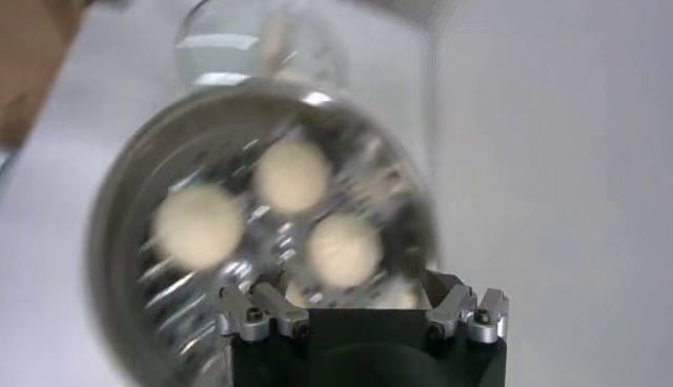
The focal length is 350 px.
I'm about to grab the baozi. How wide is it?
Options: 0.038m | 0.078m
0.078m
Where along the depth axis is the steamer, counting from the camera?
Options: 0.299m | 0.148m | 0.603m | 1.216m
0.299m
